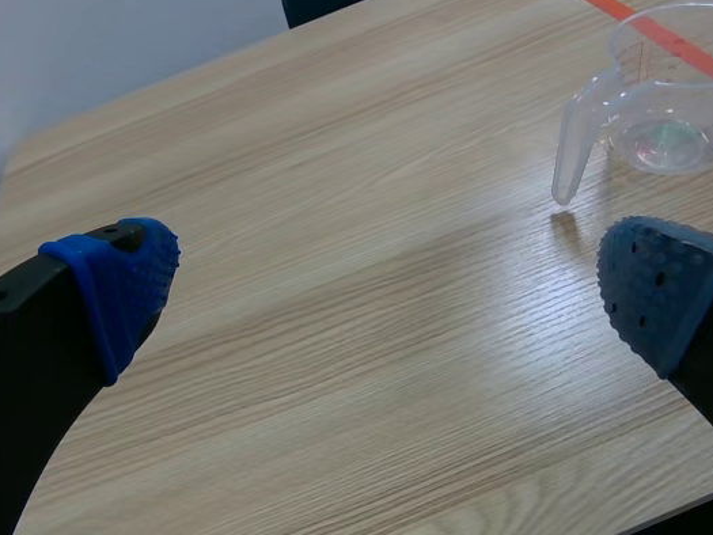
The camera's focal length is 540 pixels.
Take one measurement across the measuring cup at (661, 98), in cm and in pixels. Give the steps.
Physical span ≈ 11.4 cm
Endpoints: (640, 12), (680, 173)
Span in pixels = sqrt((680 - 640)^2 + (173 - 12)^2) = 166 px
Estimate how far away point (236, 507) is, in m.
0.30
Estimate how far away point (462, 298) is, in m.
0.36
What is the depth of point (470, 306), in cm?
35.0
